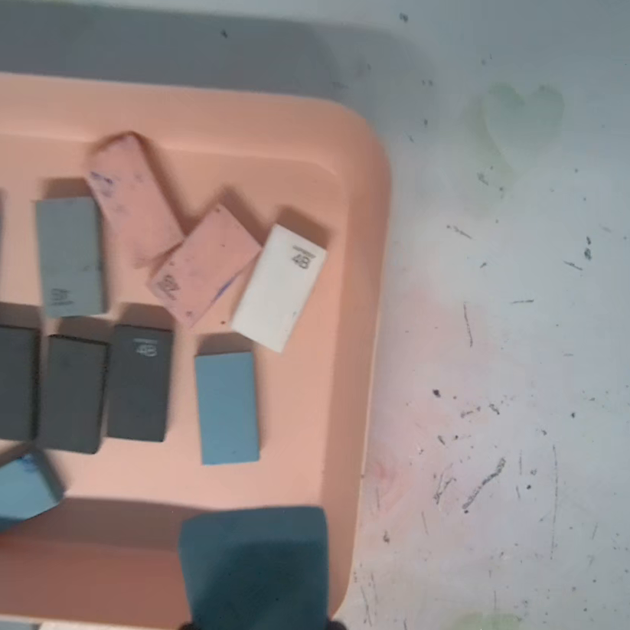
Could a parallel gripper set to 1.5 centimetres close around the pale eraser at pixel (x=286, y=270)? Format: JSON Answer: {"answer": false}
